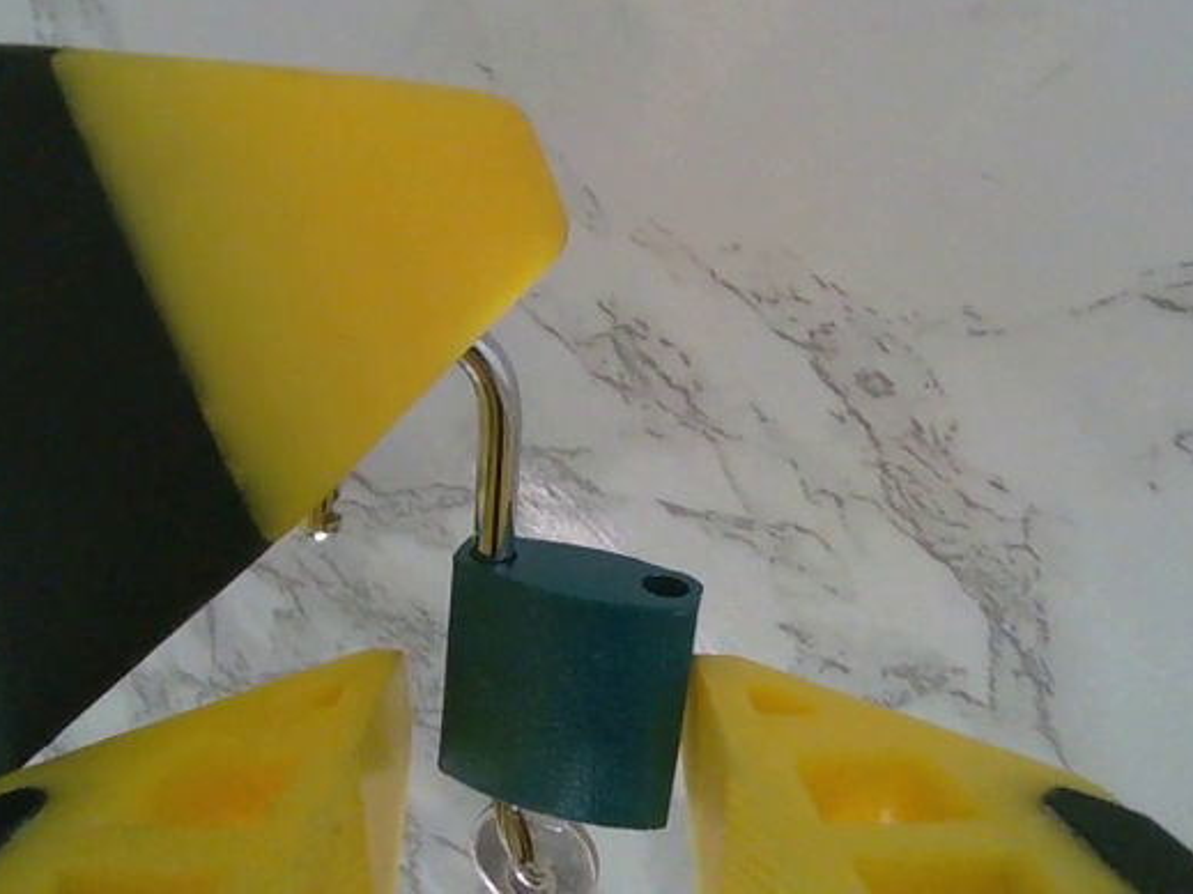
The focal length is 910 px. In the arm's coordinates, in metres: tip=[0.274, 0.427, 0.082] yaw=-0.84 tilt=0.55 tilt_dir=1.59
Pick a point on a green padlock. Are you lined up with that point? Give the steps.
Green padlock: at (568, 676)
Going straight down, the gripper lands at: (545, 699)
Offset right in the image: about 0.005 m
Offset up in the image: about 0.005 m
Image right, in the arm's axes = (cos(yaw), sin(yaw)) = (cos(-0.84), sin(-0.84)) = (0.667, -0.745)
Image up, in the arm's axes = (-sin(yaw), cos(yaw)) = (0.745, 0.667)
Move = offset right * image right + offset up * image up = 0.005 * (0.667, -0.745) + 0.005 * (0.745, 0.667) = (0.007, 0.000) m
Target = tip + move = (0.274, 0.427) + (0.007, 0.000) = (0.281, 0.427) m
Distance to move = sqrt(0.007^2 + 0.000^2) = 0.007 m
Lined up (within 0.02 m)? 0.007 < 0.02, so yes
